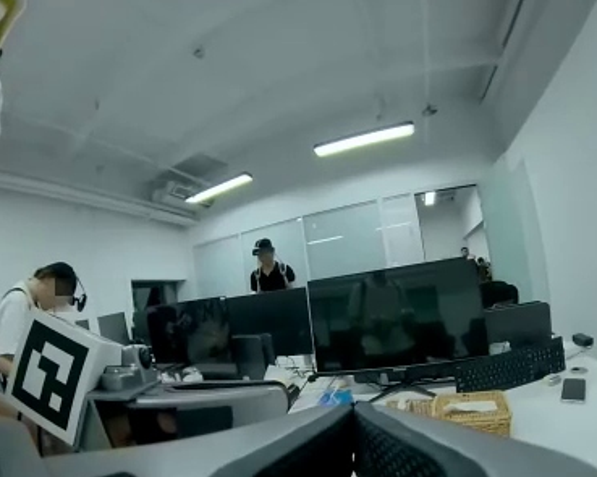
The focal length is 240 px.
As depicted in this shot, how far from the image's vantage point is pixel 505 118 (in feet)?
7.826

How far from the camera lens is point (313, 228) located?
146.86 inches

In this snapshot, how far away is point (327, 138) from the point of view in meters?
3.763

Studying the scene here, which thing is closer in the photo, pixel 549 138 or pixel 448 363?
pixel 448 363

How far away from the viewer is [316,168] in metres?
3.842

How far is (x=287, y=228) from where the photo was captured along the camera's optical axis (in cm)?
390.1

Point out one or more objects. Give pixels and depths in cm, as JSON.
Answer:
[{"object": "box", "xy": [473, 413], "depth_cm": 34.7}]

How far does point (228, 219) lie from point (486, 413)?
4.454 metres

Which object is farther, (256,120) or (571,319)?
(256,120)

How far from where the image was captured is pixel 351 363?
76.7cm

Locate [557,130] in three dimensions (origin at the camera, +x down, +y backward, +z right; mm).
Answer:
(-1005, -1240, 1974)

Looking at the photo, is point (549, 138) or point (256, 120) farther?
point (256, 120)

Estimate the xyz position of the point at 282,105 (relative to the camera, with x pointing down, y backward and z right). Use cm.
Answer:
(-169.3, -307.2, -25.4)

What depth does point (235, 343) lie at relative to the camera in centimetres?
114.2

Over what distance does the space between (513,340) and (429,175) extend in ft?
9.875

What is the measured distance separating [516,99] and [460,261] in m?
2.934

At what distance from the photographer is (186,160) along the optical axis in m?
3.973

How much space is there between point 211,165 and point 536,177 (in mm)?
4543
